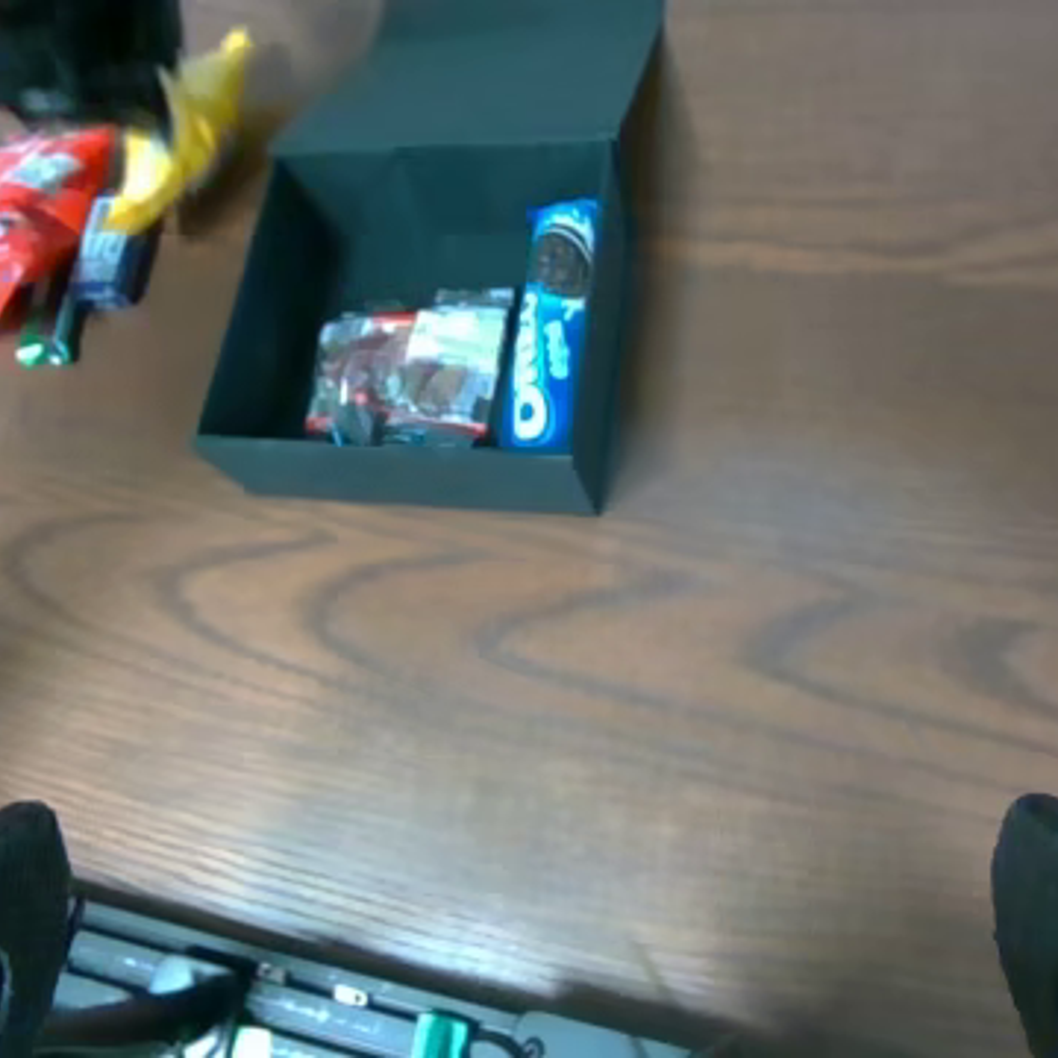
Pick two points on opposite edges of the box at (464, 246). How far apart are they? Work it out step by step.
Physical span ≈ 20.8 cm
Opposite edges: (258, 225), (626, 264)
Span in pixels = √((626 − 258)² + (264 − 225)²) = 370 px
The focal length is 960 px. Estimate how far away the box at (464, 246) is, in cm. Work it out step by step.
Depth = focal length × physical span / span in pixels = 960 × 20.8 / 370 = 54.0 cm
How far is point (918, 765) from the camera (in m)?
0.425
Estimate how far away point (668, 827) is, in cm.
44.0
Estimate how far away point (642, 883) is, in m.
0.435
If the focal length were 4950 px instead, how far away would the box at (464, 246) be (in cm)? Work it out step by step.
Depth = focal length × physical span / span in pixels = 4950 × 20.8 / 370 = 278.3 cm
